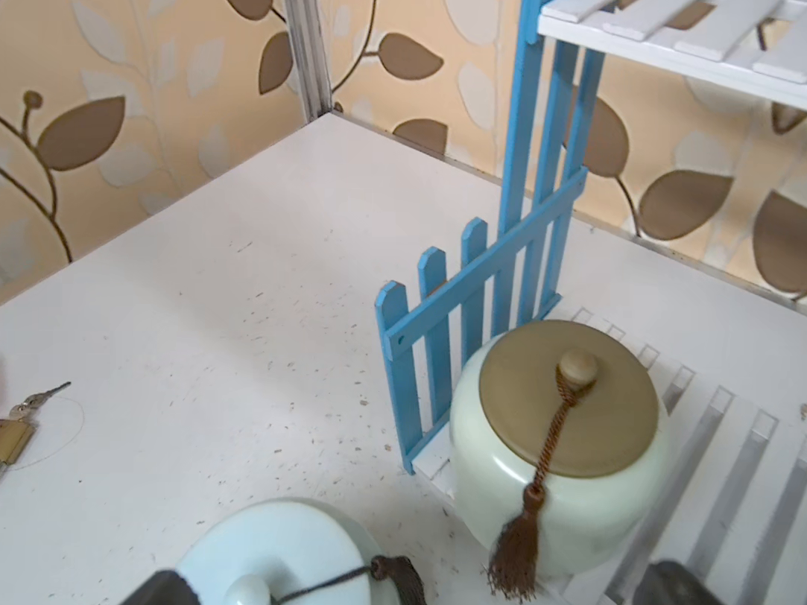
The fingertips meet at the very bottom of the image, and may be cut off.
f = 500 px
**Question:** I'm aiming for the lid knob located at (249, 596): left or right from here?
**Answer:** Pretty sure it's left.

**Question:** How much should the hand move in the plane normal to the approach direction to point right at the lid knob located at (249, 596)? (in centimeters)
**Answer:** You'd move 7.0 cm to the left and 11.3 cm down.

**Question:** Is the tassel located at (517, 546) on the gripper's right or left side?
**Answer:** For the tassel located at (517, 546), it's right.

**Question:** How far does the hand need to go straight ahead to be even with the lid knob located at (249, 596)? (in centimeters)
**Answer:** That'd be 8.1 cm.

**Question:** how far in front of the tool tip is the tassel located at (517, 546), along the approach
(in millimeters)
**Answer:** That'd be 127 mm.

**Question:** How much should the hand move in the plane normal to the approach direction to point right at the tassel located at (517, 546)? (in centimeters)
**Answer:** In the tool frame, pointing the fingers straight at the tassel located at (517, 546) calls for a shift of 5.8 cm to the right and 13.6 cm down.

